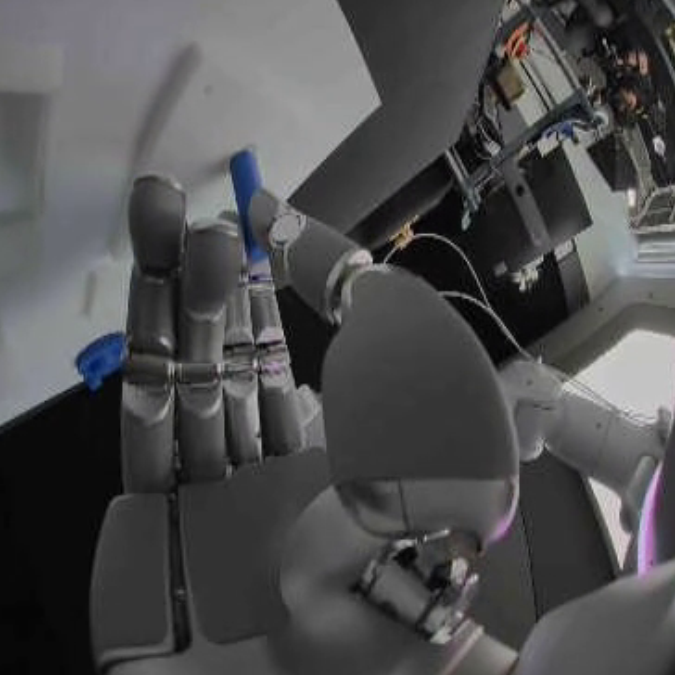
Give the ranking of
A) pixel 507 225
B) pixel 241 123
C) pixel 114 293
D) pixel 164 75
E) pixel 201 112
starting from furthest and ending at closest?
pixel 507 225 > pixel 114 293 > pixel 241 123 > pixel 201 112 > pixel 164 75

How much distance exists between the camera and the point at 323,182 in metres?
0.250

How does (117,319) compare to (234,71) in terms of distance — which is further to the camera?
(117,319)

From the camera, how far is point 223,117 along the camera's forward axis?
90 mm

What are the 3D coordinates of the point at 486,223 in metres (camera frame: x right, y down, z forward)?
(0.679, -0.386, 0.968)

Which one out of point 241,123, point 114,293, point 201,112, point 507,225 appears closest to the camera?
point 201,112

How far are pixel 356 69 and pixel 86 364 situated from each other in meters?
0.311

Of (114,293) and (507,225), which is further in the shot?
(507,225)

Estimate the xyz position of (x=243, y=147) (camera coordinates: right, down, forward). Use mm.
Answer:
(-52, -87, 117)

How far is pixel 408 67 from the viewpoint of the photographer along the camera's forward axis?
0.147m

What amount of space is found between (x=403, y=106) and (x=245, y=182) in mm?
188

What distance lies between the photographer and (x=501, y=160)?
75.5 cm

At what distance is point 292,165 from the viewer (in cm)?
17.3

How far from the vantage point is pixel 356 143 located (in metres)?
0.217

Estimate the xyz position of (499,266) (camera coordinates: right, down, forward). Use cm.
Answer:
(76.3, -24.5, 101.9)

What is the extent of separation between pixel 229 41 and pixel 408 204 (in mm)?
1361

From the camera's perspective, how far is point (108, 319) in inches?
6.20

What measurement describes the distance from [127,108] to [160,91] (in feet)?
0.045

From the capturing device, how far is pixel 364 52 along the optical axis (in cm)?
11.2

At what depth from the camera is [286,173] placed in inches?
6.97

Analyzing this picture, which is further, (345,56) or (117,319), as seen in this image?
(117,319)

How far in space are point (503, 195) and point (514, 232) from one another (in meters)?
0.133

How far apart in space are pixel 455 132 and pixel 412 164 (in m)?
0.104
